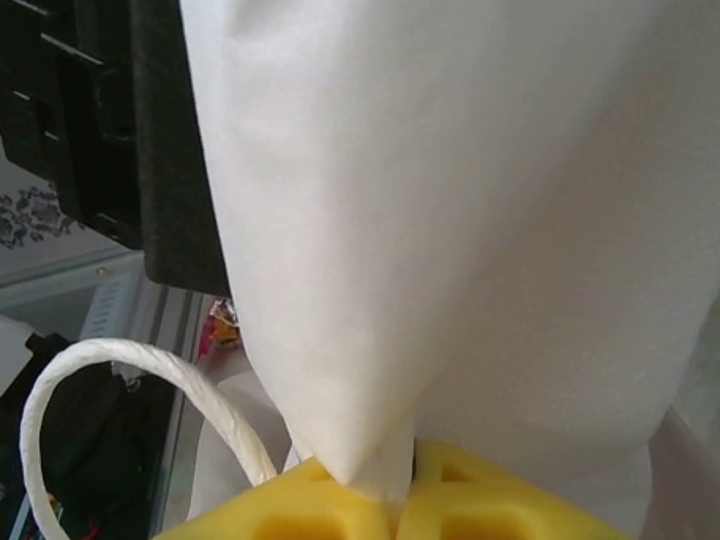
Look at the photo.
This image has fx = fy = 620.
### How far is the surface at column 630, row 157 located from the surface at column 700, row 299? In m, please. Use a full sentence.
As the crow flies, the surface at column 630, row 157 to the surface at column 700, row 299 is 0.03 m.

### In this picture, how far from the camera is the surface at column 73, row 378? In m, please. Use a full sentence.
Relative to the camera, the surface at column 73, row 378 sits at a depth of 0.42 m.

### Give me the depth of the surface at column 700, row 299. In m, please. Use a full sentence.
The camera sees the surface at column 700, row 299 at a depth of 0.09 m.

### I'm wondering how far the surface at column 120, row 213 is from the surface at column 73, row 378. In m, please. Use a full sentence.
The segment joining the surface at column 73, row 378 and the surface at column 120, row 213 has a length of 0.35 m.

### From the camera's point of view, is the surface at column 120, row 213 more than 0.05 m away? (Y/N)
Y

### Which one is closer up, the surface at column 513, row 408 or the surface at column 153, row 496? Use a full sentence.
In the depth comparison of the surface at column 513, row 408 and the surface at column 153, row 496, the closer one is the surface at column 513, row 408.

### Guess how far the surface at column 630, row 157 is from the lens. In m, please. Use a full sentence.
The surface at column 630, row 157 appears at a camera distance of 0.08 m.

